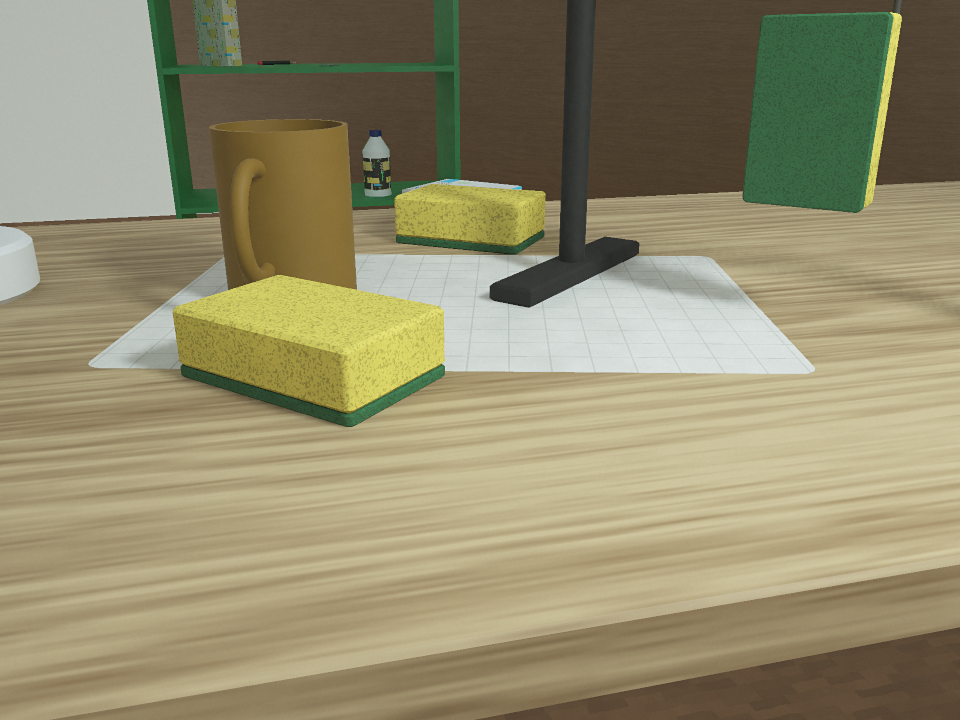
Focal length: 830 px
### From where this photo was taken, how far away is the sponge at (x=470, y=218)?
63.9 centimeters

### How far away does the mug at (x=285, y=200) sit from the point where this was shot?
47.9 centimeters

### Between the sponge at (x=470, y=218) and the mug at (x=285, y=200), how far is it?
19.2 centimeters

